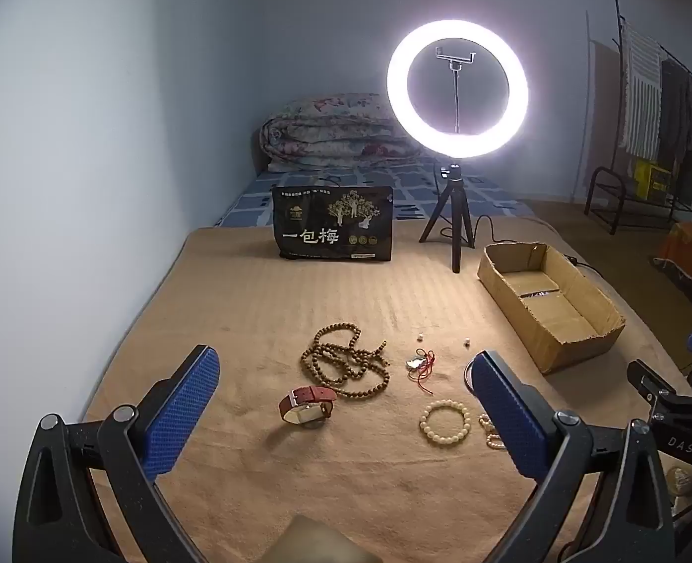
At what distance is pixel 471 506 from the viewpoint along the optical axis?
0.226 meters

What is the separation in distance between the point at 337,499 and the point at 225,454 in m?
0.132

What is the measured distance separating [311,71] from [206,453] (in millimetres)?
1748

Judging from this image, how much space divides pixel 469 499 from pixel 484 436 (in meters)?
0.081

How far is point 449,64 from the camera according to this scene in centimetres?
41.6

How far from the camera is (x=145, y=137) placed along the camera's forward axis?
1.529ft

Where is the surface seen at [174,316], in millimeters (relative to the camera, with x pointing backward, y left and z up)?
(-471, 298, -64)

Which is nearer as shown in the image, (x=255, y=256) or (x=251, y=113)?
(x=255, y=256)

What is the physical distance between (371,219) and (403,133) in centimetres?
81.7

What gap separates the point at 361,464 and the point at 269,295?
0.333 meters

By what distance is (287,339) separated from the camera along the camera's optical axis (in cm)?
43.5

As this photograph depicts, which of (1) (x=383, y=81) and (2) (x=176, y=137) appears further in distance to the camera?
(1) (x=383, y=81)

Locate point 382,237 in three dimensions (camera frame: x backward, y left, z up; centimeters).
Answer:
(-58.5, -7.1, 8.5)

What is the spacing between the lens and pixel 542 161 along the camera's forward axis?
1699 millimetres

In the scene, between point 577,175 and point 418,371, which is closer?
point 418,371

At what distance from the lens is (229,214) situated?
0.887m

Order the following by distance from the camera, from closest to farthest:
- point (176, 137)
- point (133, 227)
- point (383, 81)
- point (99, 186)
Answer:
point (99, 186) → point (133, 227) → point (176, 137) → point (383, 81)

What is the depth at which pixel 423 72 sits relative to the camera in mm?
431

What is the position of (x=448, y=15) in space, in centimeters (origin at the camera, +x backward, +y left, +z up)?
(-117.9, -60.0, 151.3)

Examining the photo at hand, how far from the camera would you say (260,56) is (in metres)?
1.154

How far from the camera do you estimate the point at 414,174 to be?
118.0 centimetres

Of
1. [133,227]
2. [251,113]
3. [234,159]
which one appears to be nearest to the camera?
[133,227]

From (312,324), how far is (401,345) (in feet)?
0.453
